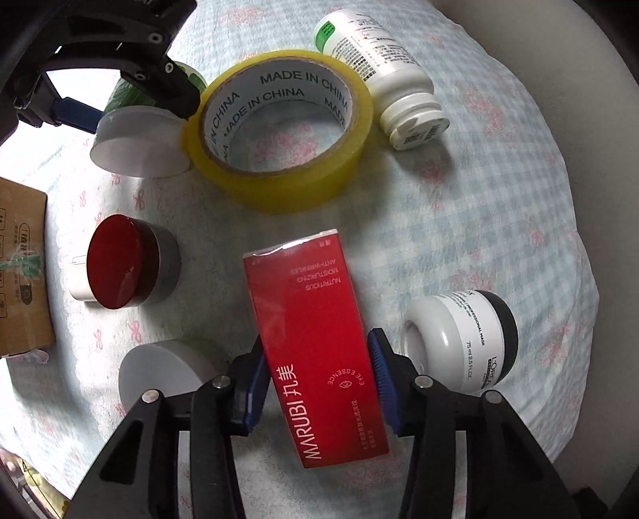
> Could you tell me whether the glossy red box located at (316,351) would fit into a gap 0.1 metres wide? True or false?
True
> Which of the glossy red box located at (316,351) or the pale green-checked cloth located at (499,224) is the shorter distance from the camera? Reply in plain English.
The glossy red box is closer to the camera.
